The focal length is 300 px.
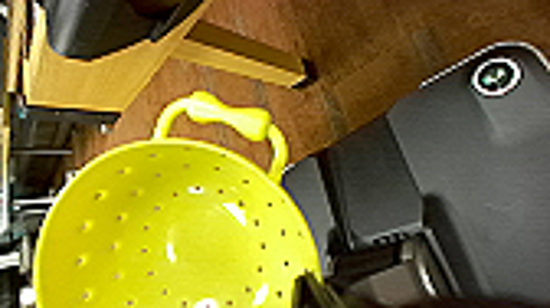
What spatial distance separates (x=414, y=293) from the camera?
0.411 metres

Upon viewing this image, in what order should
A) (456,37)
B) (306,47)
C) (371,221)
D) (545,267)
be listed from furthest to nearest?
1. (306,47)
2. (456,37)
3. (371,221)
4. (545,267)

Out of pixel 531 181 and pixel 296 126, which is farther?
pixel 296 126

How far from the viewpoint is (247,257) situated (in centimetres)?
14.7

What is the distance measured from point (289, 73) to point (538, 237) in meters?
0.718

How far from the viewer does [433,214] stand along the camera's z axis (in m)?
0.477

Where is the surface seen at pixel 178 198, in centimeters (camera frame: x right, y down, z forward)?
(-5.0, 2.3, 15.5)

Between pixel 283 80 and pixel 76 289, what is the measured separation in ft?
2.914

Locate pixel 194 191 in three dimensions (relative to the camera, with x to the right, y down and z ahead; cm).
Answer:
(-4.2, 2.0, 15.5)

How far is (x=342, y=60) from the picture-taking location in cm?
94.1

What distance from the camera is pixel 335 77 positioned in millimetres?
960

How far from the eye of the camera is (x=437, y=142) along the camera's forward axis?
48.6 centimetres

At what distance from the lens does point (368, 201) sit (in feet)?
1.823

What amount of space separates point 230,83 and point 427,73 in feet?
2.763

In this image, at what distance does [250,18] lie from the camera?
1.259 m

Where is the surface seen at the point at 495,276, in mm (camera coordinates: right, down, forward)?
(318, 177, 424)

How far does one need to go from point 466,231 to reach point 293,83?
69.2 cm

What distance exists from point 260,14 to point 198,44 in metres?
0.606

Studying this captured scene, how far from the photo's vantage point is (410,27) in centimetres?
79.7

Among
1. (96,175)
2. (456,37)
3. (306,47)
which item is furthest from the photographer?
(306,47)

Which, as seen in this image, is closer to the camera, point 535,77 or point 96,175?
point 96,175

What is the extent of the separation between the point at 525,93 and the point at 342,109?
54.6 cm

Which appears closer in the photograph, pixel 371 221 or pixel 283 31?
pixel 371 221
